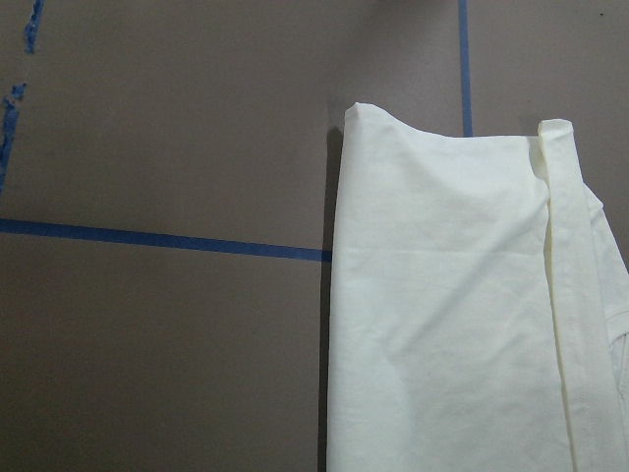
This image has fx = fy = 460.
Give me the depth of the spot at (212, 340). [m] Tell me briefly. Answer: Somewhere near 0.351 metres.
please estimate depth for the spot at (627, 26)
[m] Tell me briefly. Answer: It's roughly 0.545 metres from the lens.
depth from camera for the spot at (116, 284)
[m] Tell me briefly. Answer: Looks like 0.344 metres.
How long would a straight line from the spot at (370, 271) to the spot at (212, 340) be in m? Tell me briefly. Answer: About 0.138 metres, straight-line.
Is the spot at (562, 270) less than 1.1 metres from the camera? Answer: yes
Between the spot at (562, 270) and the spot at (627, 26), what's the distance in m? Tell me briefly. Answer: It's about 0.338 metres.
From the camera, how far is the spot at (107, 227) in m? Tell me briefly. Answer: Looks like 0.352 metres.
